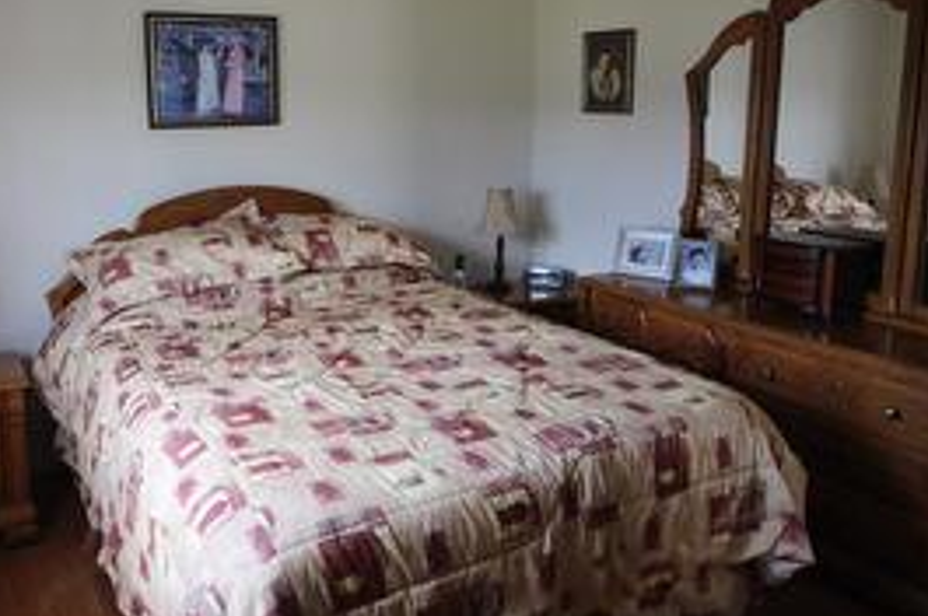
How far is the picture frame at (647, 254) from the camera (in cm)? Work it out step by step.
Edges: (617, 254), (676, 254)
Physical size ≈ 24.7 cm
Apparent size = 676 - 617 = 59 px
Focal length ≈ 830 px
Distance = focal length × physical size / apparent size = 830 × 24.7 / 59 = 347.5 cm
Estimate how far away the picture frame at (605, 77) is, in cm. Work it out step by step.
Edges: (610, 28), (609, 115)
Physical size ≈ 39.7 cm
Apparent size = √((610 - 609)² + (115 - 28)²) = 87 px
Distance = focal length × physical size / apparent size = 830 × 39.7 / 87 = 378.7 cm
